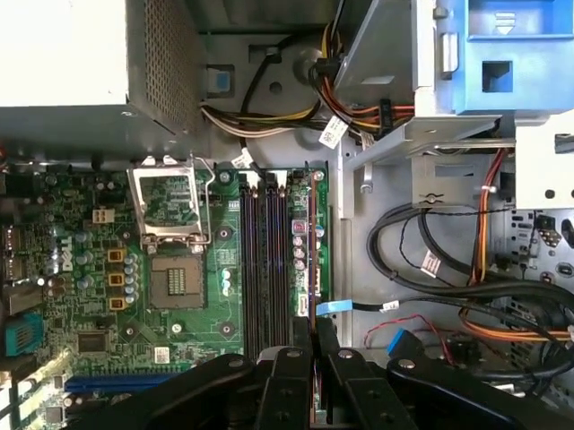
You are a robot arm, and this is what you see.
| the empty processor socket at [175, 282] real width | 4.1 cm |
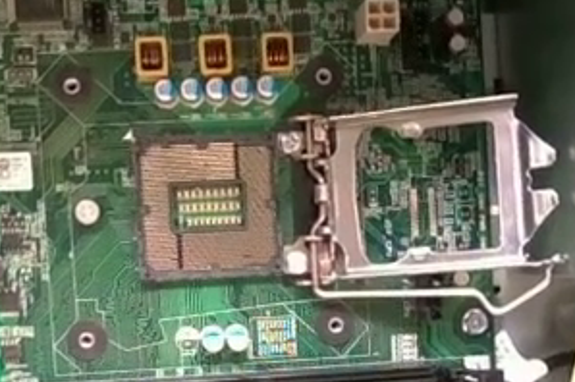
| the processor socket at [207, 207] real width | 4.0 cm |
